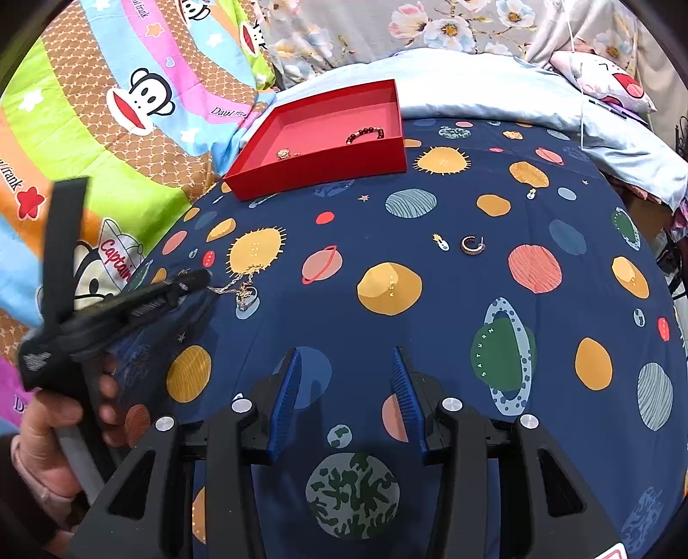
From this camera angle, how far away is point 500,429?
69 millimetres

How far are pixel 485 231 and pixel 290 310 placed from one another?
0.171 meters

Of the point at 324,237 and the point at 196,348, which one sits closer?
the point at 196,348

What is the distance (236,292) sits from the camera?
23.0cm

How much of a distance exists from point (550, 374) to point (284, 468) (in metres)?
0.165

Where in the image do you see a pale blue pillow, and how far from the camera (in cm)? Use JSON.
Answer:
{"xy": [495, 86], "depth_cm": 42.6}

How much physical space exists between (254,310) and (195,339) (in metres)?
0.066

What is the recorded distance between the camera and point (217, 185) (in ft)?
1.470

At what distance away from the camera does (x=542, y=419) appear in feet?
0.339

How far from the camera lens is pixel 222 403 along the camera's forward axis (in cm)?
16.3

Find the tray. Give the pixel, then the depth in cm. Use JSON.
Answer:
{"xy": [318, 172], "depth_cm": 29.5}

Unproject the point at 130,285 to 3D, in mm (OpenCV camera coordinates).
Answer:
(-332, -6, 313)

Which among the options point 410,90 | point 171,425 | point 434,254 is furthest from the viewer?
point 410,90

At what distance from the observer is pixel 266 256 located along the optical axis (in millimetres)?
249

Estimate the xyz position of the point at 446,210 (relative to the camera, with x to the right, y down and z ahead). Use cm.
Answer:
(9.2, -7.2, 22.3)

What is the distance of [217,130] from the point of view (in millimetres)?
504

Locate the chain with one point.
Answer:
[241,286]

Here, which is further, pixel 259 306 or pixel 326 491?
pixel 259 306

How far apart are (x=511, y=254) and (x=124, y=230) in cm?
51.5

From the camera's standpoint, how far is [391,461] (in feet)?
0.386
